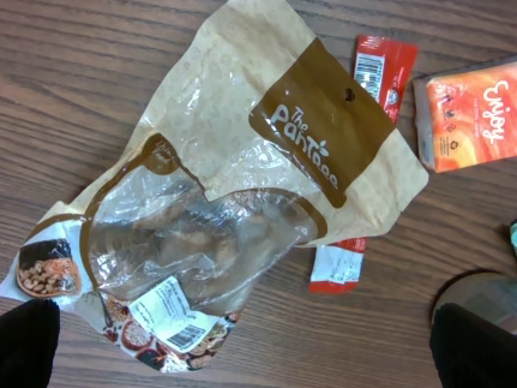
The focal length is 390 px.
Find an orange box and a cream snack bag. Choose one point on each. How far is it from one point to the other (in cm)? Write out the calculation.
Orange box: pixel (494, 107), depth: about 20.2 cm
Cream snack bag: pixel (268, 166), depth: about 19.7 cm
Offset across the image: about 12.3 cm
Depth offset = 20.2 - 19.7 = 0.5 cm
Straight-line distance = sqrt(offset across the image^2 + depth offset^2) = sqrt(12.3^2 + 0.5^2) = 12.3 cm
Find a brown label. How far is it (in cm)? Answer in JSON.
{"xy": [318, 115], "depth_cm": 19.8}
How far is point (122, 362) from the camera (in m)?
0.276
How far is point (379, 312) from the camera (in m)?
0.266
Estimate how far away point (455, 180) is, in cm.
24.1
